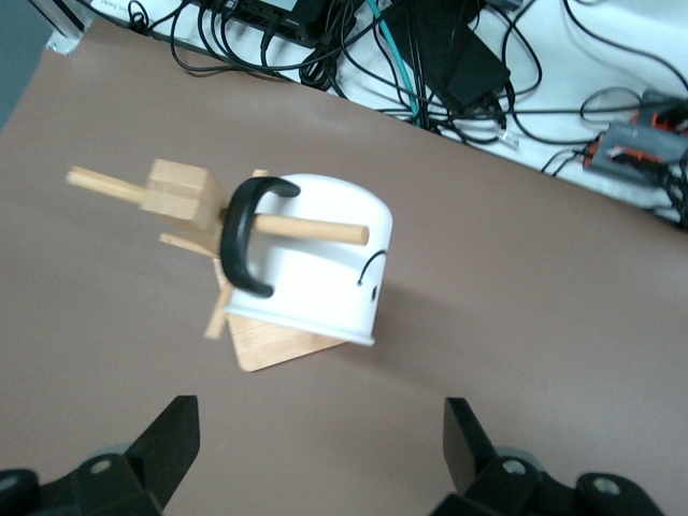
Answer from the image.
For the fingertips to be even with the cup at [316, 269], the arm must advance seven centimetres.
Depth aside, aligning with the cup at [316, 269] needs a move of one centimetre to the left and five centimetres up.
